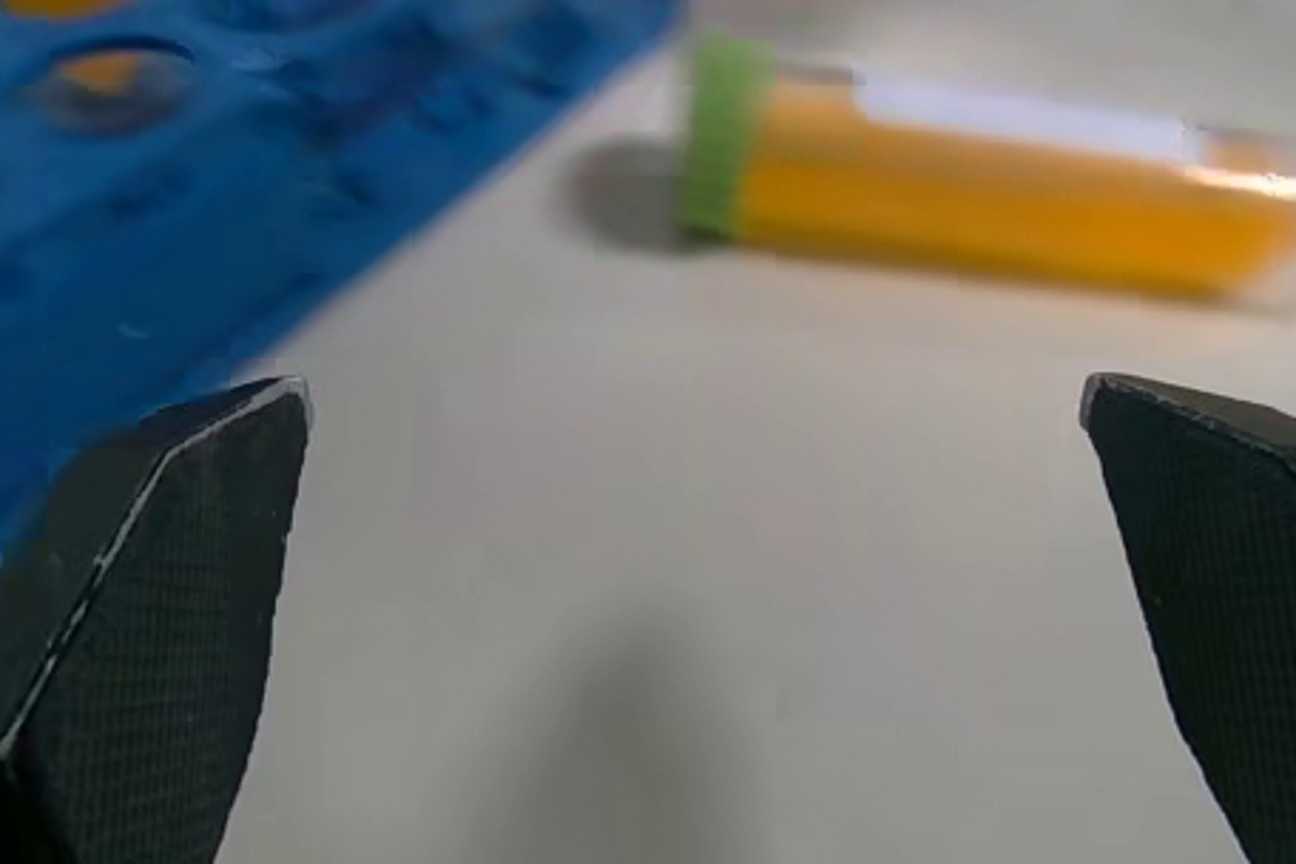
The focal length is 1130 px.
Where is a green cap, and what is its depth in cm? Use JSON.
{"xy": [729, 72], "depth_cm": 18.9}
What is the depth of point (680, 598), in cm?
15.2
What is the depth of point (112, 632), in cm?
6.4
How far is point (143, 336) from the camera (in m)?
0.16
